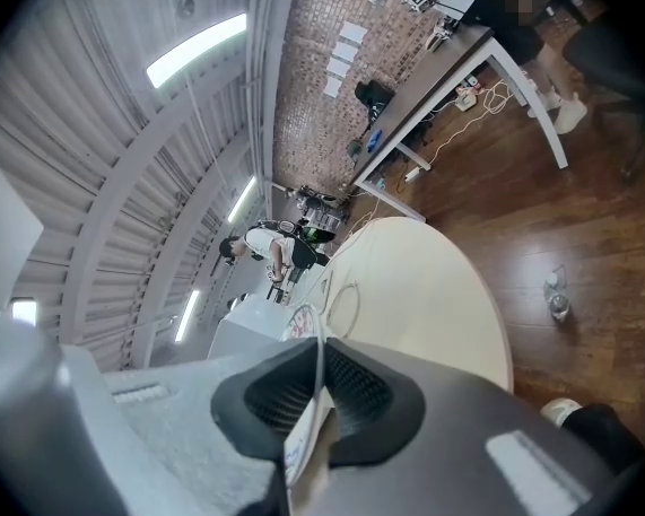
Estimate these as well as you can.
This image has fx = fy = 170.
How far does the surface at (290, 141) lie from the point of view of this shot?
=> About 3.21 m.
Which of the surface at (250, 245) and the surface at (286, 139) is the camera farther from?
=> The surface at (286, 139).
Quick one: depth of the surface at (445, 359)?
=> About 0.15 m.
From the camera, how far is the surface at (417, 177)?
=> About 1.63 m.
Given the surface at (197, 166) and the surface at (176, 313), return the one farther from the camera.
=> The surface at (176, 313).
